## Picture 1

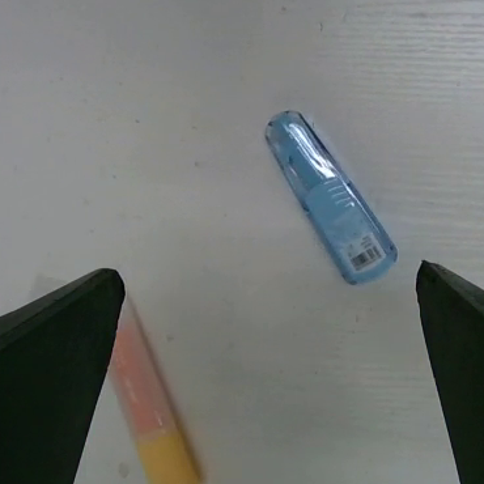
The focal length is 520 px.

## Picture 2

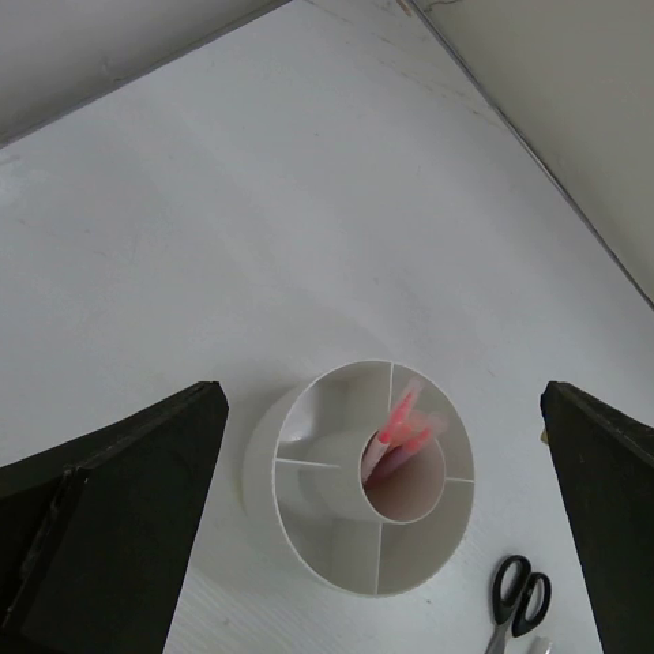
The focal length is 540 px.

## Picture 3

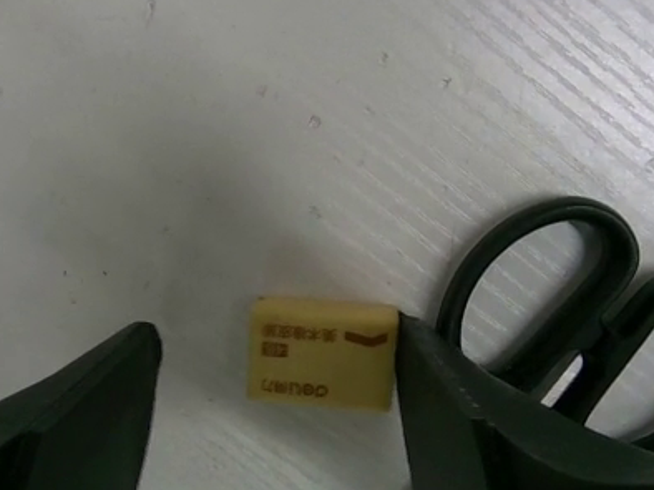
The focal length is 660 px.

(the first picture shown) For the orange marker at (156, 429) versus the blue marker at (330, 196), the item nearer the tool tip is the blue marker.
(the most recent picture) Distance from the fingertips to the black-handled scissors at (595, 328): 2.7 inches.
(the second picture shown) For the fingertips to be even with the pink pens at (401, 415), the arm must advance 3.0 inches.
